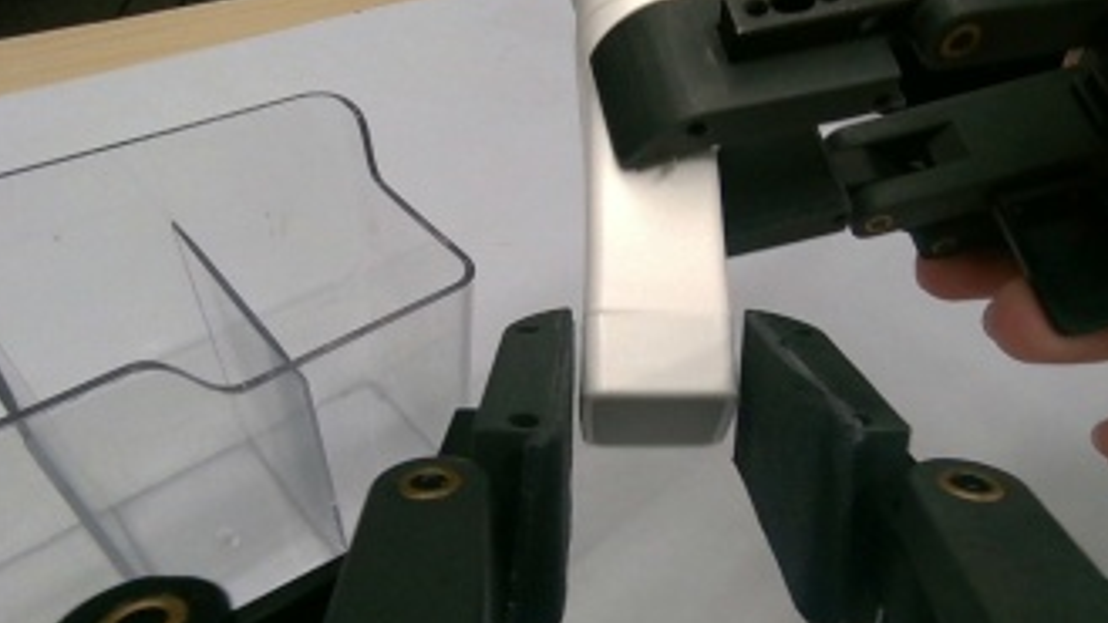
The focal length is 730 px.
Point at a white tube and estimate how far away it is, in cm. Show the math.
Location: (658, 355)
Edges: (589, 205), (720, 201)
Apparent size = √((720 - 589)² + (205 - 201)²) = 131 px
Actual size ≈ 1.8 cm
Depth = focal length × actual size / apparent size = 730 × 1.8 / 131 = 10.0 cm
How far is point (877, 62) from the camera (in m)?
0.101
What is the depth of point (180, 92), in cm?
33.9
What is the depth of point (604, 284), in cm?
9.8
